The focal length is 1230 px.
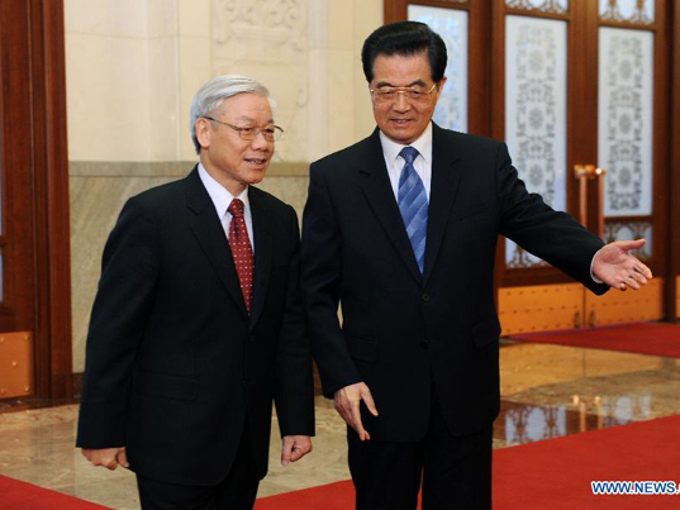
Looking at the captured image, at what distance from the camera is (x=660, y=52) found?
33.1ft

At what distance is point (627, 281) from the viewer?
2877 millimetres

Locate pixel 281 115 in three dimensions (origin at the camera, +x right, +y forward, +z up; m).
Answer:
(-0.34, 7.19, 0.81)

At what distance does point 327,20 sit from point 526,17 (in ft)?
7.70

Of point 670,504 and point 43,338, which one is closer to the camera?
point 670,504

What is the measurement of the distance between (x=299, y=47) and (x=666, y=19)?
13.8 feet

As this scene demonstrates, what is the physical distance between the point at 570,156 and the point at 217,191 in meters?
7.00

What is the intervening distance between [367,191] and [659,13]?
25.5 ft

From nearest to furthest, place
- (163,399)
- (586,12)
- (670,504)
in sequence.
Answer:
1. (163,399)
2. (670,504)
3. (586,12)

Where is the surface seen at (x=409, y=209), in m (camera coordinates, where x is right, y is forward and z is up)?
(0.17, 2.95, 0.11)

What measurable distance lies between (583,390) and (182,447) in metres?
4.58

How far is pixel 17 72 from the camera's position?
660 cm

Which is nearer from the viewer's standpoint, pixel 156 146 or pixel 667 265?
pixel 156 146

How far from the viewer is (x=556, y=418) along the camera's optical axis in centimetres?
615

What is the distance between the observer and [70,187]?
668 centimetres

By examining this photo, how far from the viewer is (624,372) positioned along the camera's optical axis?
7.60m

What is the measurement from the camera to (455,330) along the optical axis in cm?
291

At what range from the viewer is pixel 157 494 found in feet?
9.06

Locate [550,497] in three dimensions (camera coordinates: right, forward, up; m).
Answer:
(0.77, 4.49, -0.89)

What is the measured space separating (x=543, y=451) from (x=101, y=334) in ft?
9.94

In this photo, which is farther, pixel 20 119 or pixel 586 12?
pixel 586 12

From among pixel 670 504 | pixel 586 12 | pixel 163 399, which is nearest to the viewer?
pixel 163 399

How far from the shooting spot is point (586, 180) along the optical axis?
9.56 metres
